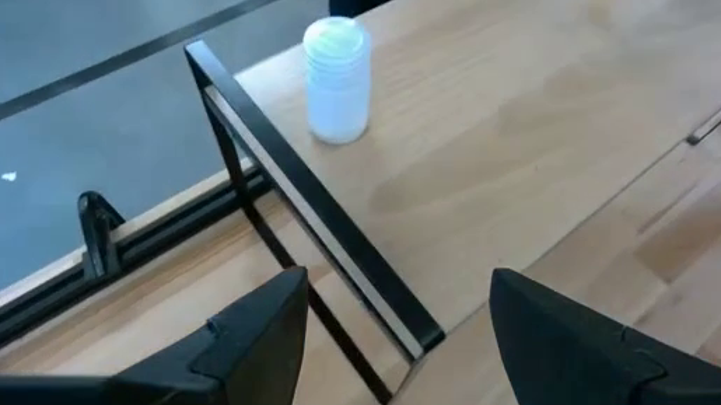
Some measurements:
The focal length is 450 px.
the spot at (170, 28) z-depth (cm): 172
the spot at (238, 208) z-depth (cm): 40
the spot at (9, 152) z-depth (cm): 142
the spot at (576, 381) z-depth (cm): 7
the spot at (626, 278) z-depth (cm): 37
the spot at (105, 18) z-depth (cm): 174
